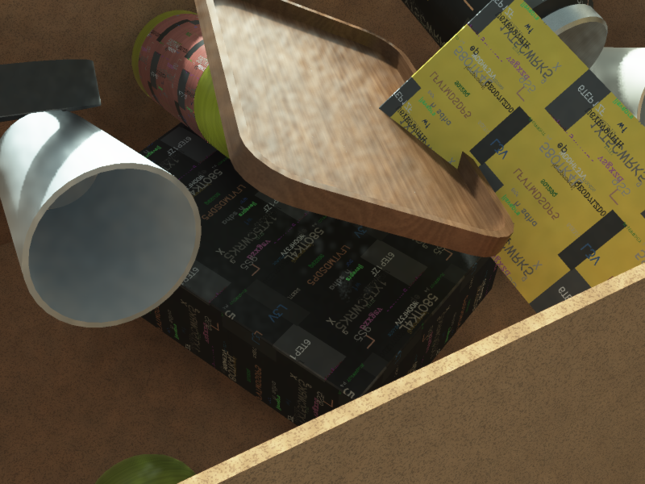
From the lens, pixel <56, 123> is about 0.469 m away.
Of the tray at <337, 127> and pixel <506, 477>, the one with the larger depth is the tray at <337, 127>.
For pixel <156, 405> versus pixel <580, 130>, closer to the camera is pixel <580, 130>.
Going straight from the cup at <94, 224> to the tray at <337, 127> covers 0.160 m.
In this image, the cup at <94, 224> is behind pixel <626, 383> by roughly 0.118 m.
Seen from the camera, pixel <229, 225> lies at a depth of 0.521 m.
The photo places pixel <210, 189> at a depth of 0.541 m.
